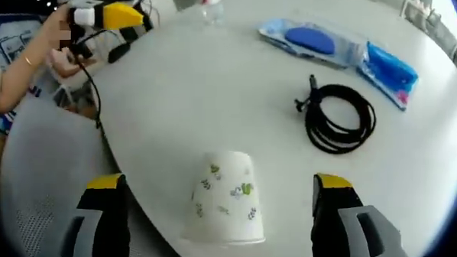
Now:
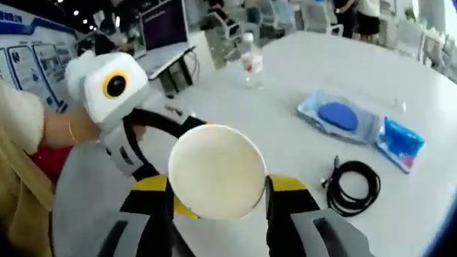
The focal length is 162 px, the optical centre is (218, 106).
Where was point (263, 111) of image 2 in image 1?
[221, 40]
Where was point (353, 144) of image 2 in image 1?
[331, 68]
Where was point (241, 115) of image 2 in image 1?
[197, 47]
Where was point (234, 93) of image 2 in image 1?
[192, 30]
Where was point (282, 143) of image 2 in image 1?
[243, 67]
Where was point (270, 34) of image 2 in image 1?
out of view
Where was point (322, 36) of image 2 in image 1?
out of view
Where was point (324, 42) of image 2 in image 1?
out of view
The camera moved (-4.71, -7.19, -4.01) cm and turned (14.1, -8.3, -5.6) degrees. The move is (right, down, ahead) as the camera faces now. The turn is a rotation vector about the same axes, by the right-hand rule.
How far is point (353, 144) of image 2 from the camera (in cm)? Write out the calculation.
In image 1: (331, 68)
Lens distortion: too large to triangulate
Depth by eye ~ 24.4 cm
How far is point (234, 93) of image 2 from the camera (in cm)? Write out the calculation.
In image 1: (192, 30)
Lens distortion: too large to triangulate
Depth by eye ~ 53.0 cm
